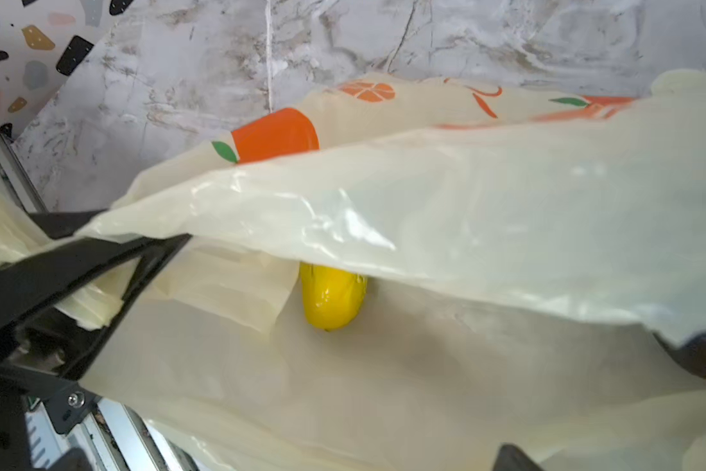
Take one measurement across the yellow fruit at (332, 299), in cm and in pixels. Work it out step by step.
Physical size ≈ 4.3 cm
Endpoints: (301, 294), (361, 305)
Apparent size = √((361 − 301)² + (305 − 294)²) = 61 px
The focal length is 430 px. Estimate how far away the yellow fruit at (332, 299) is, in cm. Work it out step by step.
Distance = focal length × physical size ÷ apparent size = 430 × 4.3 ÷ 61 = 30.3 cm
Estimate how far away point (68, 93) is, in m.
0.542
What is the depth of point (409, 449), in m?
0.282
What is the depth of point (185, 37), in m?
0.493
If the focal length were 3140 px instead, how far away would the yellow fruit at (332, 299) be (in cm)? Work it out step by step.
Distance = focal length × physical size ÷ apparent size = 3140 × 4.3 ÷ 61 = 221.3 cm
